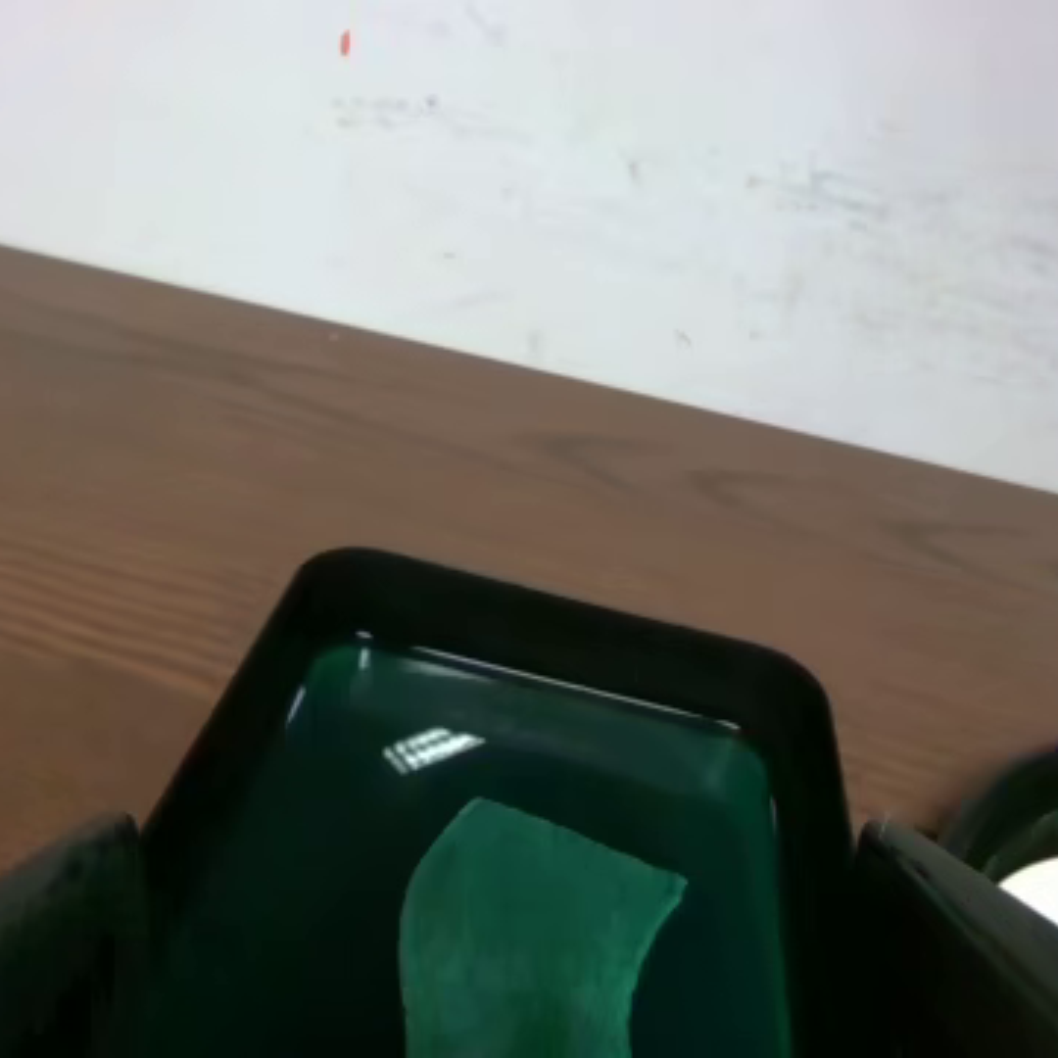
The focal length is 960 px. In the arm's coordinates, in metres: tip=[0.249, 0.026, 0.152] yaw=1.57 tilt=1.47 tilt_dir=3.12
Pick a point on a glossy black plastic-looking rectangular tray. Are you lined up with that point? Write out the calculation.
Glossy black plastic-looking rectangular tray: at (551, 621)
Going straight down, the gripper lands: below the image
Error right in the image ≈ 0.046 m
Error up in the image ≈ 0.215 m
Image right, in the arm's axes = (cos(yaw), sin(yaw)) = (cos(1.57), sin(1.57)) = (0.001, 1.000)
Image up, in the arm's axes = (-sin(yaw), cos(yaw)) = (-1.000, 0.001)
Move = error right × image right + error up × image up = 0.046 × (0.001, 1.000) + 0.215 × (-1.000, 0.001) = (-0.215, 0.046) m
Target = tip + move = (0.249, 0.026) + (-0.215, 0.046) = (0.034, 0.072) m
Length of the move = √((-0.215)² + 0.046²) = 0.220 m
Lined up (within 0.02 m)? 0.220 ≥ 0.02, so no
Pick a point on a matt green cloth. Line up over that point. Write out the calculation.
Matt green cloth: at (536, 927)
Going straight down, the gripper lands: below the image
Error right in the image ≈ 0.037 m
Error up in the image ≈ 0.091 m
Image right, in the arm's axes = (cos(yaw), sin(yaw)) = (cos(1.57), sin(1.57)) = (0.001, 1.000)
Image up, in the arm's axes = (-sin(yaw), cos(yaw)) = (-1.000, 0.001)
Move = error right × image right + error up × image up = 0.037 × (0.001, 1.000) + 0.091 × (-1.000, 0.001) = (-0.091, 0.037) m
Target = tip + move = (0.249, 0.026) + (-0.091, 0.037) = (0.158, 0.063) m
Length of the move = √((-0.091)² + 0.037²) = 0.098 m
Lined up before the move (within 0.02 m)? 0.098 ≥ 0.02, so no
